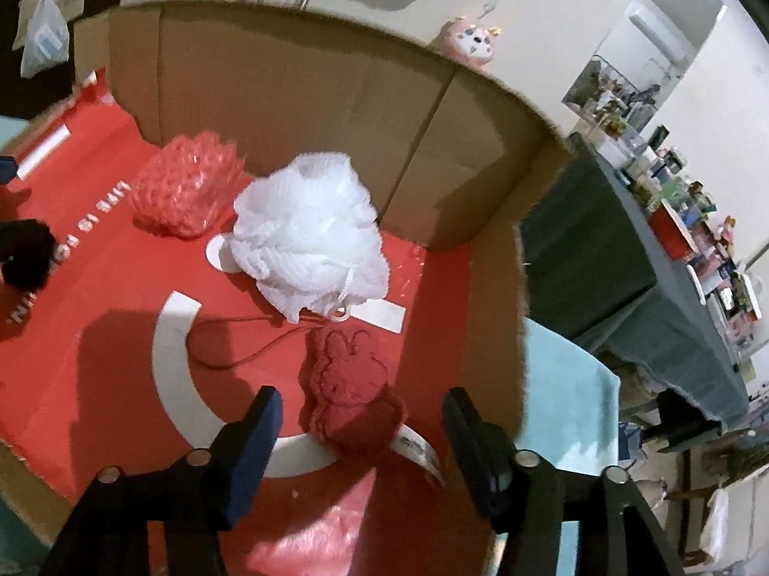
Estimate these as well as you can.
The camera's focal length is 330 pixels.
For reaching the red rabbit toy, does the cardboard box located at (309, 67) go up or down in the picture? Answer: down
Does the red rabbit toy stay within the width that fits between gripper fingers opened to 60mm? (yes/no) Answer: yes
